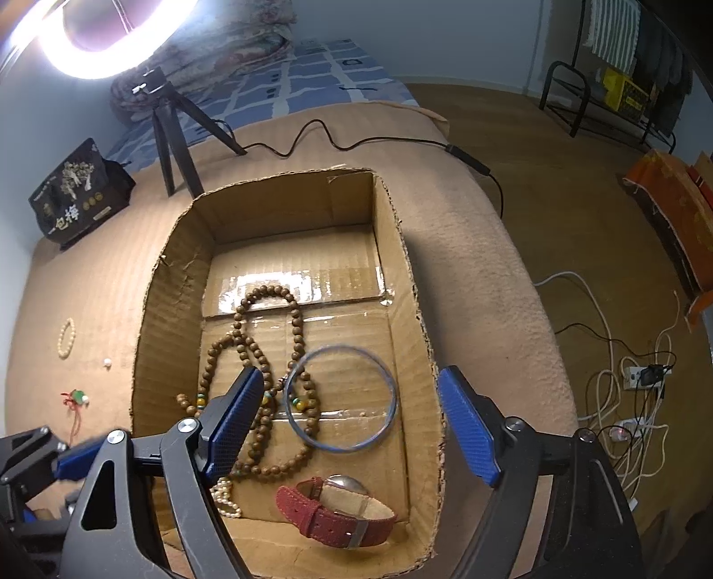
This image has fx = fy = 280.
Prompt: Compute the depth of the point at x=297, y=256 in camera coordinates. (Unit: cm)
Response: 22.7 centimeters from the camera.

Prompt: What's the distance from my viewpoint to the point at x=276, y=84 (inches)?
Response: It's roughly 21.3 inches from the lens.

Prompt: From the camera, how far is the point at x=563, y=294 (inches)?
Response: It's about 20.7 inches away.

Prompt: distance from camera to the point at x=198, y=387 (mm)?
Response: 183 millimeters, roughly.

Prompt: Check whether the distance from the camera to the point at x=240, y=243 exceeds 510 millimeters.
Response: No

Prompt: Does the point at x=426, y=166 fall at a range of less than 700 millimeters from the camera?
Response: Yes

